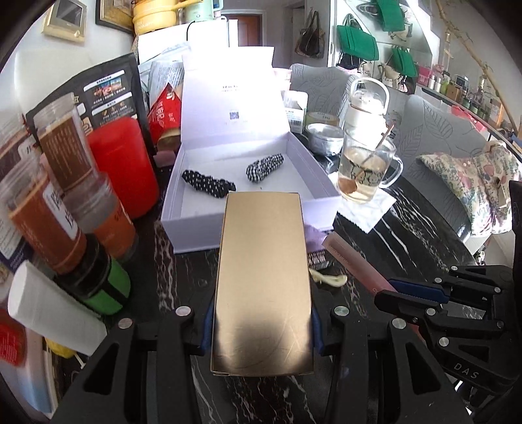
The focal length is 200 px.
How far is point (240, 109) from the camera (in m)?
0.370
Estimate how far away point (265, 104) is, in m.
0.378
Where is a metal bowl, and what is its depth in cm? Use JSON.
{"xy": [325, 139], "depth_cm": 37.5}
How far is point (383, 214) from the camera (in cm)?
29.1
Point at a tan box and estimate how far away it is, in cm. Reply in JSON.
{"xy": [261, 334], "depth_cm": 7.6}
